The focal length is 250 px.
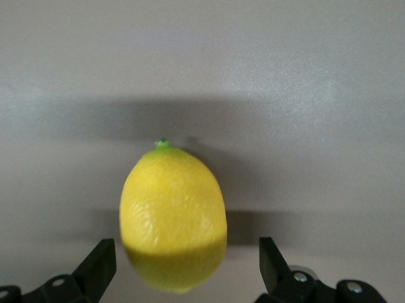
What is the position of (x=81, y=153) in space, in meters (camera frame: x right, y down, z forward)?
(-0.095, 0.001, 0.189)

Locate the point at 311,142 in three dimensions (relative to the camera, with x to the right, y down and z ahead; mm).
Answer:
(74, -7, 169)

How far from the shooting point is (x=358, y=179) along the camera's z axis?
17.0 cm

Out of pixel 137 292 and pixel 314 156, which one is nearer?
pixel 314 156

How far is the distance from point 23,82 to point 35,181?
7.9 cm

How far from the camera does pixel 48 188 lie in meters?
0.20

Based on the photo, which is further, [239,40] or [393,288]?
[393,288]

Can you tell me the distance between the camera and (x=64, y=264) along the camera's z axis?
8.22 inches

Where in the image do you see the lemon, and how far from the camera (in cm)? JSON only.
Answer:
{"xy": [174, 218], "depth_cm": 13.1}

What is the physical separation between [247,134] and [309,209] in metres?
0.07

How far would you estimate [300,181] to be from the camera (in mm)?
175

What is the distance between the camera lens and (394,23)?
0.15 metres

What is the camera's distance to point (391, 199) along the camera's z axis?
0.17 m

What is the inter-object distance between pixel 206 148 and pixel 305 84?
0.08m

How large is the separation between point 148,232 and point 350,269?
6.15 inches

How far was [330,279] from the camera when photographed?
186 millimetres

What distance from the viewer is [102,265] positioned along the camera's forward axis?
0.13m
